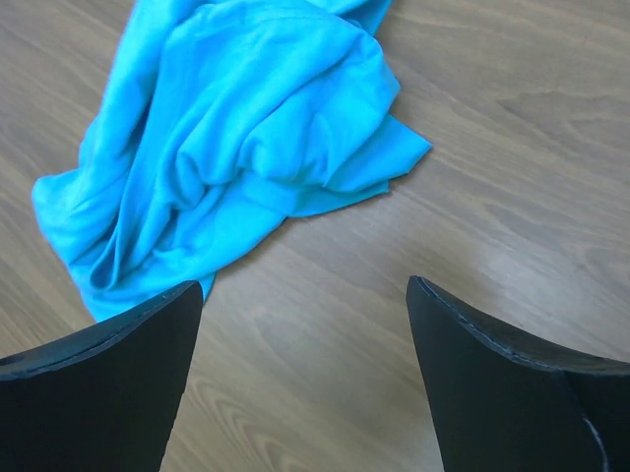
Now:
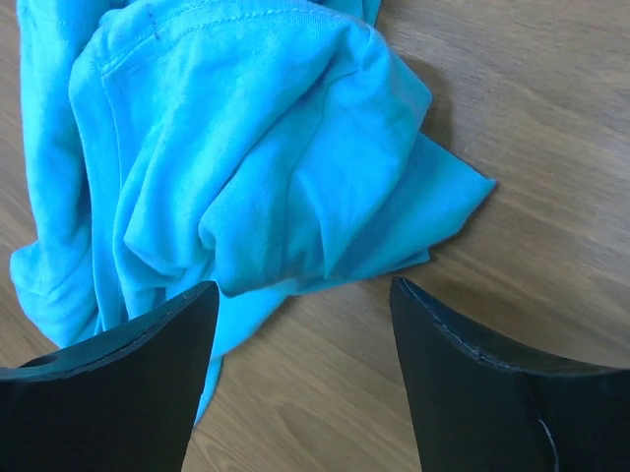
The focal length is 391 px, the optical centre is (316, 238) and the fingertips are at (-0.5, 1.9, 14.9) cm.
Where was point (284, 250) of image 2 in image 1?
[303, 159]
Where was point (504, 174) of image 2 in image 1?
[436, 142]
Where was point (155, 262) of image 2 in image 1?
[192, 175]
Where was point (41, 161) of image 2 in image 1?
[122, 90]
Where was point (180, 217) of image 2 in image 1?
[230, 135]
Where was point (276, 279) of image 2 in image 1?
[293, 179]
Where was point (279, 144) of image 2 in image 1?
[308, 95]
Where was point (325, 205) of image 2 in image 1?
[333, 135]
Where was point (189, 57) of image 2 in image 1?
[265, 34]
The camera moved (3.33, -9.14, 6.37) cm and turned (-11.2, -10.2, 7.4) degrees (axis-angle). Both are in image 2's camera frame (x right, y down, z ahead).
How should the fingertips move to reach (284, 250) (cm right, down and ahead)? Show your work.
Same point in image 1: (303, 159)
Lens distortion: small
Without the rotation = (303, 159) rotated by (11.2, 10.2, -7.4) degrees = (358, 72)
Shift in y = 72 - 250 = -178 px
Pixels from centre = 72 - 238 = -166 px
Depth = (focal length · move down - pixels from centre · move ahead) / shift = (391 · (-9.14) - (-166) · 6.37) / (-178) = (-3573.74 - (-1057.42)) / (-178) = -2516.32 / (-178) = 14.1 cm
Right of the camera = (x - centre x) · depth / focal length = (284 - 316) · 14.1 / 391 = -1.2 cm
Down from the camera = (y - centre y) · depth / focal length = (250 - 238) · 14.1 / 391 = 0.4 cm
From the fingertips = (right, down, depth) - fingertips = (-1.2, 0.4, 14.1) - (-0.5, 1.9, 14.9) = (-0.7, -1.5, -0.8) cm
Is that point where the fingertips would close? maybe
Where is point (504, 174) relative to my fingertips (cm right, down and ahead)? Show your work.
Same point in image 1: (436, 142)
Lens distortion: small
Without the rotation = (436, 142) rotated by (11.2, 10.2, -7.4) degrees = (509, 22)
Shift in y = 22 - 174 = -152 px
Pixels from centre = 22 - 238 = -216 px
Depth = (focal length · move down - pixels from centre · move ahead) / shift = (391 · (-9.14) - (-216) · 6.37) / (-152) = (-3573.74 - (-1375.92)) / (-152) = -2197.82 / (-152) = 14.5 cm
Right of the camera = (x - centre x) · depth / focal length = (504 - 316) · 14.5 / 391 = 7.0 cm
Down from the camera = (y - centre y) · depth / focal length = (174 - 238) · 14.5 / 391 = -2.4 cm
From the fingertips = (right, down, depth) - fingertips = (7.0, -2.4, 14.5) - (-0.5, 1.9, 14.9) = (7.5, -4.3, -0.4) cm
Is that point where the fingertips would close? no
